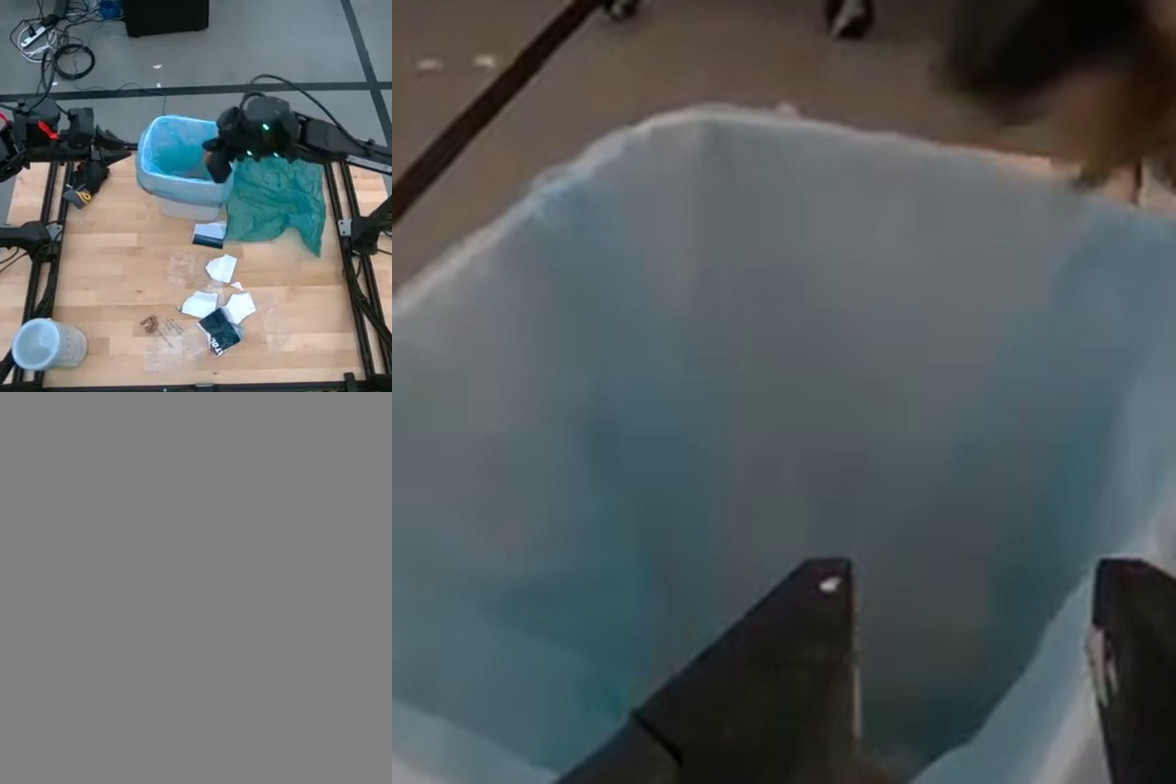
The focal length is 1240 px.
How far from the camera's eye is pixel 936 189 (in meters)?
0.344

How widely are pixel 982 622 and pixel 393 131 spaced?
2509 mm

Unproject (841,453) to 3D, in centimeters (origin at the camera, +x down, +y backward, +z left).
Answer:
(1.9, -38.7, -1.9)

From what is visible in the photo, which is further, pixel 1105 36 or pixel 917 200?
pixel 917 200

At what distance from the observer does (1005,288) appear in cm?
34.5

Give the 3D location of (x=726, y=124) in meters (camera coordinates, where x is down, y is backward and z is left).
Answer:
(-0.077, -0.357, 0.016)

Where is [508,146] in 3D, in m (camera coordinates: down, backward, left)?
(-0.508, -2.617, 0.565)

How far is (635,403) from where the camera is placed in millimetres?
361

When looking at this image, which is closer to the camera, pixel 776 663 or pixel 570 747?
pixel 776 663

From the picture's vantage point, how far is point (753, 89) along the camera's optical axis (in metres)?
2.807

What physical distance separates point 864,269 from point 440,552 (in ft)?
0.463

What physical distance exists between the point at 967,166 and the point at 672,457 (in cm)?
12.2

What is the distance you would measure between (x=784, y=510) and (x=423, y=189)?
2.257 metres

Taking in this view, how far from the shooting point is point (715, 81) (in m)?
2.841

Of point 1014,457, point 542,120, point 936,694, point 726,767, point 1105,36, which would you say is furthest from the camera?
point 542,120

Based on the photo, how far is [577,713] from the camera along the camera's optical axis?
0.345 meters

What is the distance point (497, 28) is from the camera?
3041 mm

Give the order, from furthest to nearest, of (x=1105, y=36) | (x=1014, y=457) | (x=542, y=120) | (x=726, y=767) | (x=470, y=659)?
(x=542, y=120) > (x=1014, y=457) > (x=470, y=659) > (x=1105, y=36) > (x=726, y=767)

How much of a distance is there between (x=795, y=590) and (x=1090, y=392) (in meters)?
0.260

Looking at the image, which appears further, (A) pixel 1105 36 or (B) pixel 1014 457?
(B) pixel 1014 457

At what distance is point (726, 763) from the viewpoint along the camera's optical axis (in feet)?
0.226

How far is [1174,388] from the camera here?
28.3 centimetres

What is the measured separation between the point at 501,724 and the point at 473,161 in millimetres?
2395
